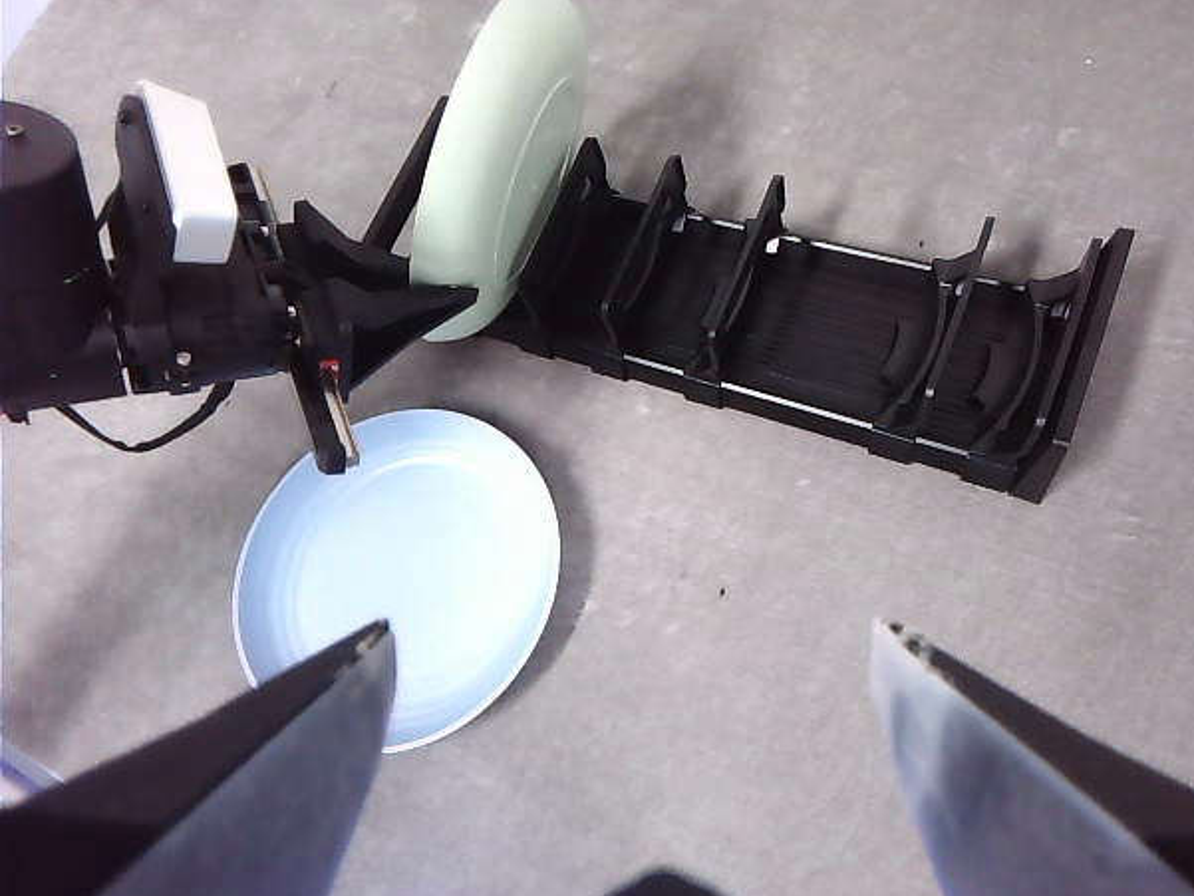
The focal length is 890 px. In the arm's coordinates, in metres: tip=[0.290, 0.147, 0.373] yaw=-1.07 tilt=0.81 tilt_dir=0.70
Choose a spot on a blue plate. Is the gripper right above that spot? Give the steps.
Blue plate: at (434, 539)
Where the gripper would land: (792, 820)
Error right in the picture ≈ -0.203 m
Error up in the picture ≈ 0.156 m
Picture right, in the arm's axes = (cos(yaw), sin(yaw)) = (cos(-1.07), sin(-1.07)) = (0.480, -0.877)
Picture up, in the arm's axes = (-sin(yaw), cos(yaw)) = (0.877, 0.480)
Move = error right · picture right + error up · picture up = -0.203 · (0.480, -0.877) + 0.156 · (0.877, 0.480) = (0.039, 0.253) m
Target = tip + move = (0.290, 0.147) + (0.039, 0.253) = (0.329, 0.400) m
Length of the move = √(0.039² + 0.253²) = 0.256 m
Lined up (within 0.02 m)? 0.256 ≥ 0.02, so no
